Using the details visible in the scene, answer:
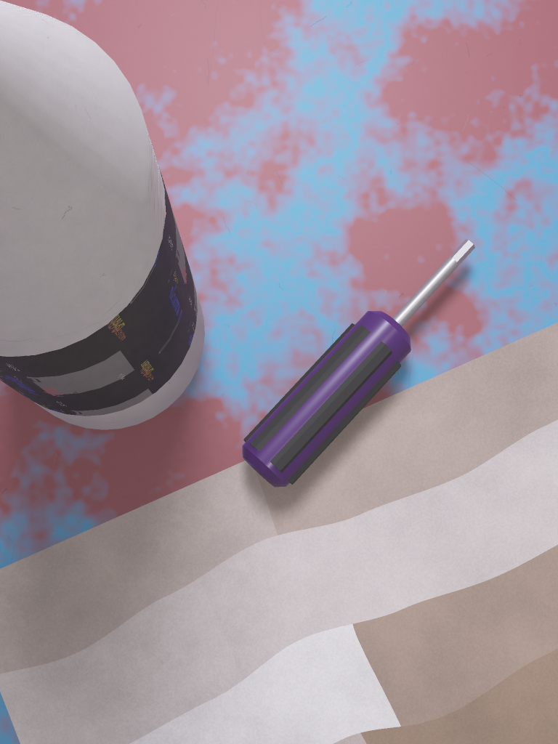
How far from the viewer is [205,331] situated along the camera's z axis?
433 millimetres

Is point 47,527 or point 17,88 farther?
point 47,527

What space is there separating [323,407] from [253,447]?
2.9cm

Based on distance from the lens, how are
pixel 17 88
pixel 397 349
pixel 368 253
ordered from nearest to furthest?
pixel 17 88 → pixel 397 349 → pixel 368 253

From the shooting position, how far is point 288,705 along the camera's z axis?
409 mm

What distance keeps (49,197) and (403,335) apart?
211 mm

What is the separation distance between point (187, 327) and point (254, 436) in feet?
0.190

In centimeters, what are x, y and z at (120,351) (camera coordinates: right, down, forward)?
(-4.4, -0.6, 31.1)

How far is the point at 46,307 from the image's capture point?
24.4 centimetres

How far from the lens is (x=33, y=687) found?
16.14 inches

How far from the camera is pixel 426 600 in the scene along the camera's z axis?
1.362 feet

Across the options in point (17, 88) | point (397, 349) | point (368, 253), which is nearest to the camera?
point (17, 88)

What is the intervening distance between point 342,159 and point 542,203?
0.081 meters

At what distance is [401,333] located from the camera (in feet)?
1.347

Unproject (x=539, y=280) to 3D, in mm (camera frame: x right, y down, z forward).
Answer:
(102, -36, 437)

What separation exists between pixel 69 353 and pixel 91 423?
0.416 feet

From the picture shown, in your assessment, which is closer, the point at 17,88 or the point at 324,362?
the point at 17,88

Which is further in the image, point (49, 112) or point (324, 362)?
point (324, 362)

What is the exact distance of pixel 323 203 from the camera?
0.442 m

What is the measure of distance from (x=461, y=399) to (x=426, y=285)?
46mm

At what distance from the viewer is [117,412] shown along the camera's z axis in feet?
1.278

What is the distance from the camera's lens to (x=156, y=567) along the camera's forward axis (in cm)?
41.7

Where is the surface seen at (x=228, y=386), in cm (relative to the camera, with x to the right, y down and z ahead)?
(-2.0, 0.6, 43.0)
